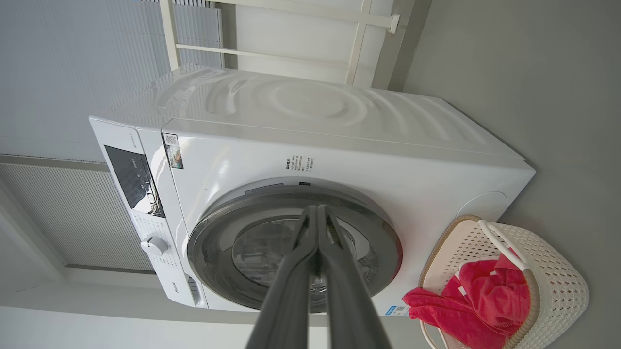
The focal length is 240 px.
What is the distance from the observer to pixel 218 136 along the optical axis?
40.5cm

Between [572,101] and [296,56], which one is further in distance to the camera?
[296,56]

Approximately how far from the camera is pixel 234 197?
1.475 feet

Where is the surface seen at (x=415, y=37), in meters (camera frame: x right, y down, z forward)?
(0.437, -0.648, 0.975)

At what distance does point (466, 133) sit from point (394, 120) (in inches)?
6.72

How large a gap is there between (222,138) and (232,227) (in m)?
0.19

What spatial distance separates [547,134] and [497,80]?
21.1 centimetres

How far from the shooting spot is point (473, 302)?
45.6cm

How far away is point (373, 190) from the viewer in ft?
1.52

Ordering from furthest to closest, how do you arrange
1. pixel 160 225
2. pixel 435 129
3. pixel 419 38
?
pixel 419 38 → pixel 160 225 → pixel 435 129

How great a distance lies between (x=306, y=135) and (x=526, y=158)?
1.523ft

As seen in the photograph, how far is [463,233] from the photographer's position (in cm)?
51.3

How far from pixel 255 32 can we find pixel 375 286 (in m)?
1.20

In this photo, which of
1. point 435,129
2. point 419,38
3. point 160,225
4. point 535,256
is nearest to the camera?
point 535,256

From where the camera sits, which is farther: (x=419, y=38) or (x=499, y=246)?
(x=419, y=38)

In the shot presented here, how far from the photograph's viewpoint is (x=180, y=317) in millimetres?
1670

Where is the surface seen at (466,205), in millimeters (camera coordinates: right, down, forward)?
(323, 23, 489)

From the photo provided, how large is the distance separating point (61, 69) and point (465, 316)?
1905 millimetres

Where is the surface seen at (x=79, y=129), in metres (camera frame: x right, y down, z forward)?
(-1.294, -0.362, 1.304)

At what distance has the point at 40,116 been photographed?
1247mm

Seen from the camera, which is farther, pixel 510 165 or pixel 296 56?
pixel 296 56

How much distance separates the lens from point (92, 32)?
1.05 meters

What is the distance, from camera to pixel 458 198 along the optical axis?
1.571 ft
